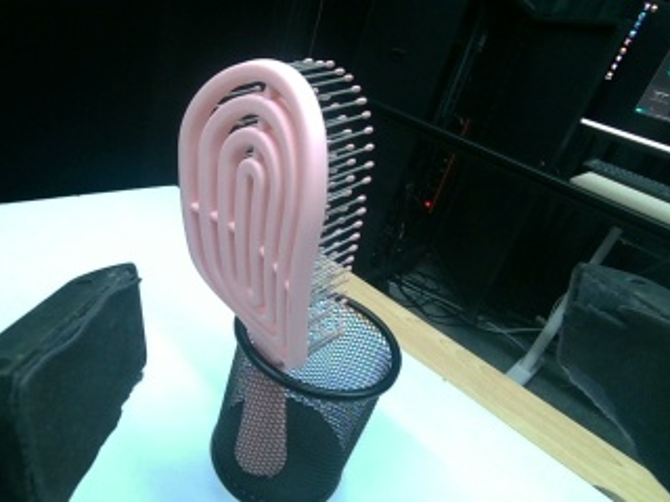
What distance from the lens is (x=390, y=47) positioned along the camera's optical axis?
1.437 m

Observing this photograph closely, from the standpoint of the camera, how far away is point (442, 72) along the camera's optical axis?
142.2 centimetres

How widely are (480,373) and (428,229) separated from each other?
167.3 centimetres

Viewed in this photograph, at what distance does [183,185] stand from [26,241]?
0.995ft

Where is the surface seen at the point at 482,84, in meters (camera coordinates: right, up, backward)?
(0.570, 0.645, -1.788)

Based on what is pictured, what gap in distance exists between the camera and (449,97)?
5.764ft

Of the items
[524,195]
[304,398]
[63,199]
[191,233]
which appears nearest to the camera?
[191,233]

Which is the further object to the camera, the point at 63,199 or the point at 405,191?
the point at 405,191

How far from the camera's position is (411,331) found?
0.485m

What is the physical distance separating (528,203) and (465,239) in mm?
371

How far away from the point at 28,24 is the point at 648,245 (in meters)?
1.769

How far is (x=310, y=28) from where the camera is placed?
4.284ft

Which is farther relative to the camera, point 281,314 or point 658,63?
point 658,63

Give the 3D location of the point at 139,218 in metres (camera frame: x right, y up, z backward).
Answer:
(-0.211, 0.035, -0.480)

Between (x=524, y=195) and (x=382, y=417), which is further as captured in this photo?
(x=524, y=195)

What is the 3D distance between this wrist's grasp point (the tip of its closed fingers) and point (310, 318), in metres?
0.061

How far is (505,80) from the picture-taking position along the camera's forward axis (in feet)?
5.642

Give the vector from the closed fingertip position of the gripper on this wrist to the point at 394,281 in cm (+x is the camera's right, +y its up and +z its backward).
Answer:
(25.1, -12.4, -186.0)

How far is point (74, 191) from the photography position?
1156 mm

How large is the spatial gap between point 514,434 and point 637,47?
1.360 metres

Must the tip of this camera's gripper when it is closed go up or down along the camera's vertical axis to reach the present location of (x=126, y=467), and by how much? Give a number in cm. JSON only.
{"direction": "down", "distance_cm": 11.4}

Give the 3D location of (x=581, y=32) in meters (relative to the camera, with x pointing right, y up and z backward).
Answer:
(0.735, 0.655, -1.390)

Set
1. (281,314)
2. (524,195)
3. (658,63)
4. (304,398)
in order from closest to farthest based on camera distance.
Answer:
(281,314)
(304,398)
(658,63)
(524,195)

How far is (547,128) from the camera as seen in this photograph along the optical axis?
57.46 inches

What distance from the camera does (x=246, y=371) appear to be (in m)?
0.227

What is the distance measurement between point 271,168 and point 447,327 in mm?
1761

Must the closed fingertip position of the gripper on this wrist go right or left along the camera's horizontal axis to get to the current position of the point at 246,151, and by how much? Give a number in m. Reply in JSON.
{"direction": "left", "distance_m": 0.034}
